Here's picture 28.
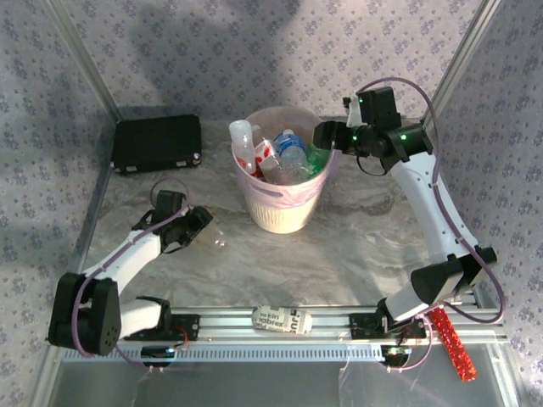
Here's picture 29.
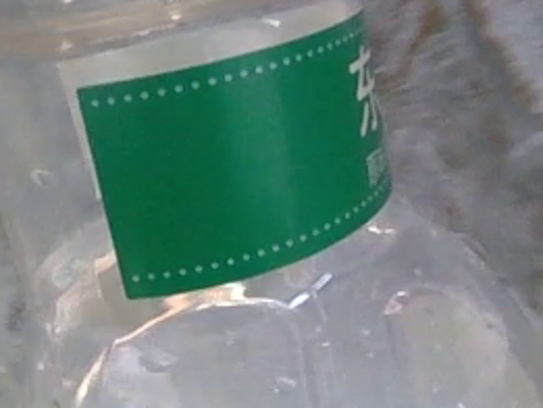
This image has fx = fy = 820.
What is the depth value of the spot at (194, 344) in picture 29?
approximately 78 mm

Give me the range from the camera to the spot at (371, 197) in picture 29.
approximately 82 mm

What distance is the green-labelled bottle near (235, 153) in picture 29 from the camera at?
approximately 74 mm

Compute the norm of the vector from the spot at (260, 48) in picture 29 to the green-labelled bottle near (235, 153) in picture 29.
approximately 10 mm

